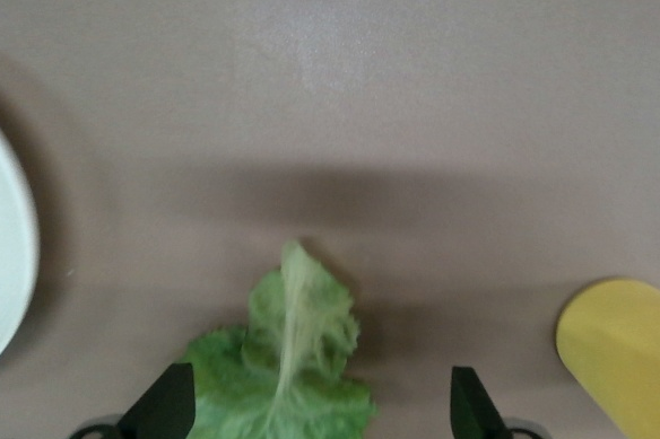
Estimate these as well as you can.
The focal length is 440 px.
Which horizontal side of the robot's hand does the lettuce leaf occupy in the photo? Left
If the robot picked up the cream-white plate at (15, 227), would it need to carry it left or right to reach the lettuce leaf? Right
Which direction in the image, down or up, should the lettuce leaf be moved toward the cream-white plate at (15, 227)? Up
